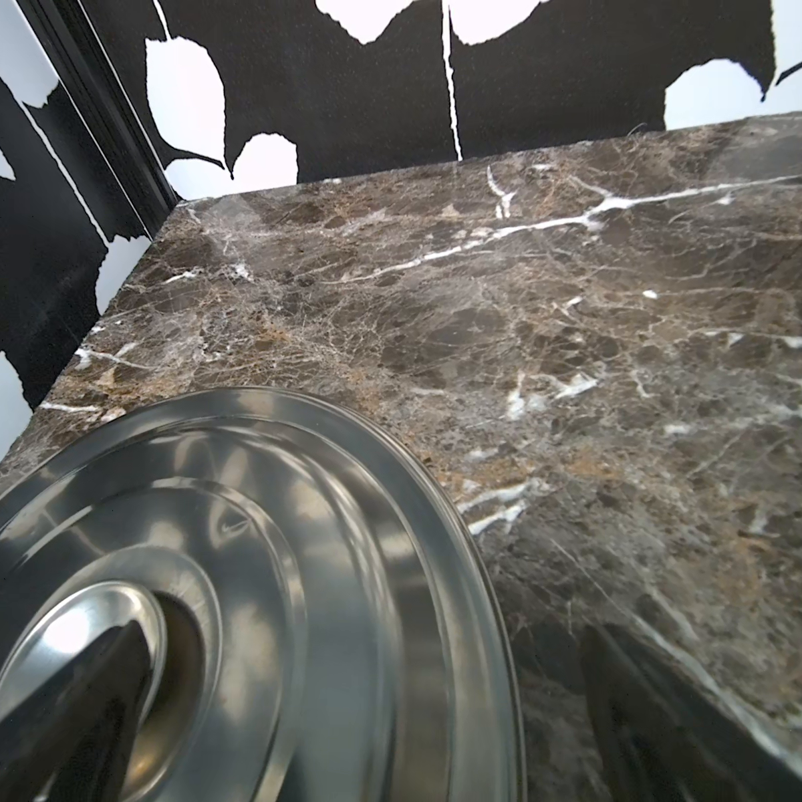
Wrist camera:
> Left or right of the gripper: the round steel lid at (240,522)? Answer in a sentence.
That's left.
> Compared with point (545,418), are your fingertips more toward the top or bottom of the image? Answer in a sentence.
The fingertips are nearer the bottom of the image than point (545,418).
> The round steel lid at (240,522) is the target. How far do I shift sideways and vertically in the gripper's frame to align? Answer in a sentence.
Move the gripper 5.2cm to the left and 4.7cm down.
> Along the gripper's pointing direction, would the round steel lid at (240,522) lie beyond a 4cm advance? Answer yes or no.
yes
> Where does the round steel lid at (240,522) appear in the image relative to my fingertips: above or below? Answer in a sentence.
In the image, the round steel lid at (240,522) is above the fingertips.
